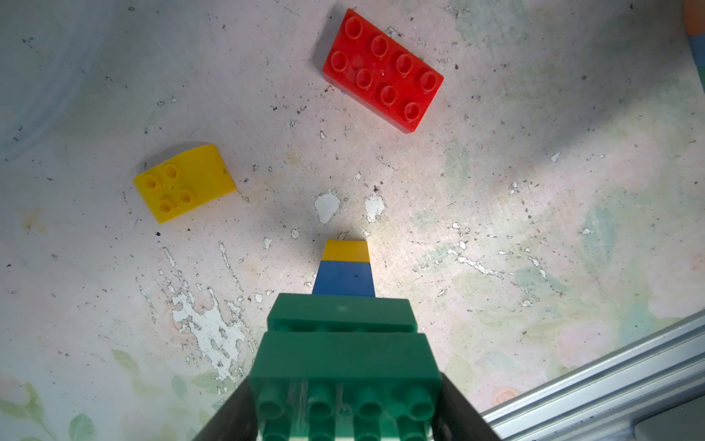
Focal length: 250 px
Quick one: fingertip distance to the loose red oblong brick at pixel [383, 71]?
0.147 m, roughly.
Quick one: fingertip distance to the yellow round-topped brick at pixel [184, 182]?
0.149 m, roughly.
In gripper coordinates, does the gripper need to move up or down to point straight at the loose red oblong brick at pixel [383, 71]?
It's up in the gripper's frame.
